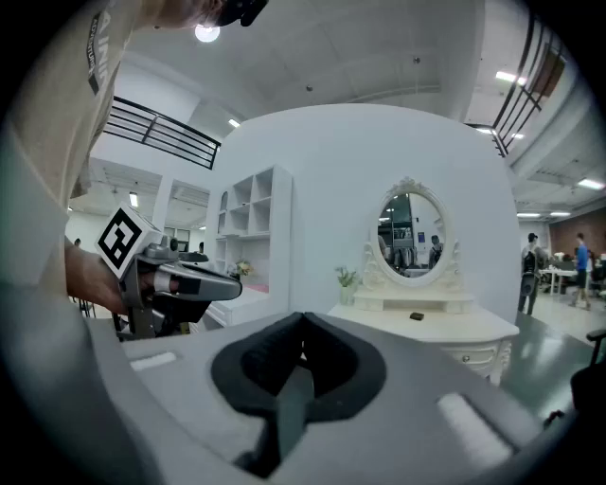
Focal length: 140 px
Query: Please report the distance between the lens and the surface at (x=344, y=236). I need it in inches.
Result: 42.9 inches
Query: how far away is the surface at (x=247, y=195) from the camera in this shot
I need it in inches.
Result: 65.2 inches
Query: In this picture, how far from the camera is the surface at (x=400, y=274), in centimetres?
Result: 84.4 centimetres
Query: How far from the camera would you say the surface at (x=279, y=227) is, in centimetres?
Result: 123.1 centimetres
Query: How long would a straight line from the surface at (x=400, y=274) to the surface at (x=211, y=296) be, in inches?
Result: 41.1 inches
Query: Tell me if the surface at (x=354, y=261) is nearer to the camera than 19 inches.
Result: No
